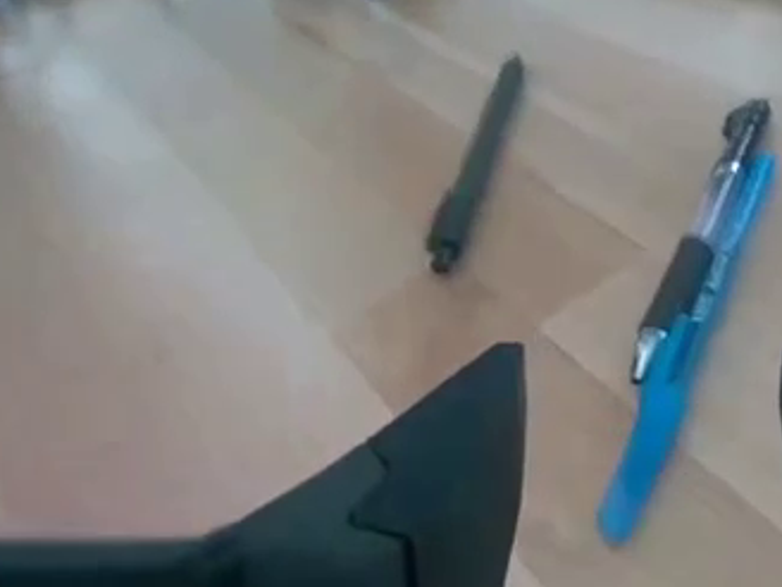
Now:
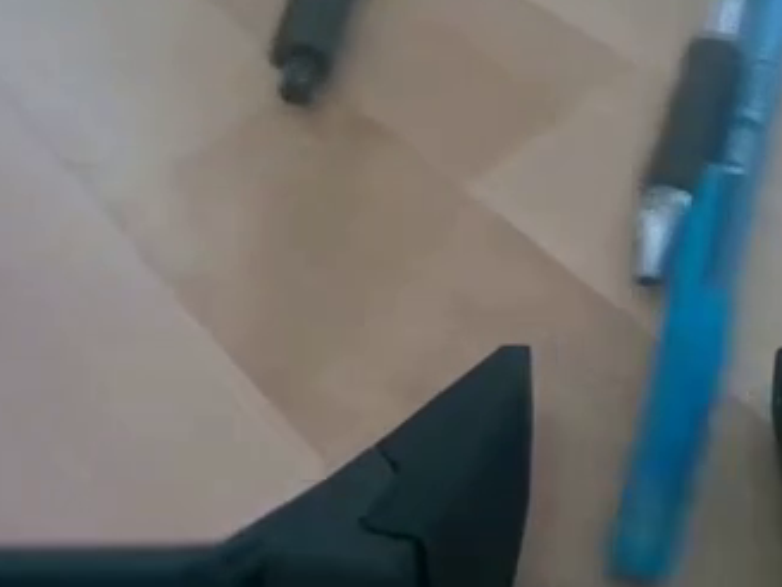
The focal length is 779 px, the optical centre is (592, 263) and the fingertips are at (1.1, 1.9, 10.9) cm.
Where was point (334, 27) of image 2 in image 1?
[464, 228]
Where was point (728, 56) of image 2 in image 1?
[703, 249]
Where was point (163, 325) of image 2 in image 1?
[363, 405]
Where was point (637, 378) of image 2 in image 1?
[623, 433]
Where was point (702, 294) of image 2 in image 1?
[668, 390]
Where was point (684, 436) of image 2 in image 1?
[650, 466]
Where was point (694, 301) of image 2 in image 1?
[662, 393]
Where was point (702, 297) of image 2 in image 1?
[667, 391]
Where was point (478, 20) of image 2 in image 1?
[554, 223]
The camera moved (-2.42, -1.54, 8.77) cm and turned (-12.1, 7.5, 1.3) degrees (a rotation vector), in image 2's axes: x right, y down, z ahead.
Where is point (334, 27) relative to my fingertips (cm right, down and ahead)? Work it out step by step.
Match in image 1: (464, 228)
Lens distortion: small, but the shift is too small to rely on once the turn is undone
Depth by eye ≈ 16.3 cm
Right of the camera = (x - centre x) * depth / focal length = (334 - 592) * 16.3 / 779 = -5.4 cm
Down from the camera = (y - centre y) * depth / focal length = (27 - 263) * 16.3 / 779 = -4.9 cm
Offset = (right, down, depth) - fingertips = (-5.4, -4.9, 16.3) - (1.1, 1.9, 10.9) = (-6.5, -6.8, 5.4) cm
Would closing now pinch that exact spot? no
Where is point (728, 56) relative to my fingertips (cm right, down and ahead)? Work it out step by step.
Match in image 1: (703, 249)
Lens distortion: small
Without the rotation = (703, 249) rotated by (12.1, -7.5, -1.3) degrees = (599, 81)
Shift in x = 599 - 728 = -129 px
Pixels from centre = 599 - 592 = 7 px
Depth = (focal length * move right - pixels from centre * move ahead) / shift = (779 * (-2.42) - 7 * 8.77) / (-129) = (-1885.18 - 61.39) / (-129) = -1946.57 / (-129) = 15.1 cm
Right of the camera = (x - centre x) * depth / focal length = (728 - 592) * 15.1 / 779 = 2.6 cm
Down from the camera = (y - centre y) * depth / focal length = (56 - 263) * 15.1 / 779 = -4.0 cm
Offset = (right, down, depth) - fingertips = (2.6, -4.0, 15.1) - (1.1, 1.9, 10.9) = (1.5, -5.9, 4.2) cm
Would closing now pinch that exact spot? no
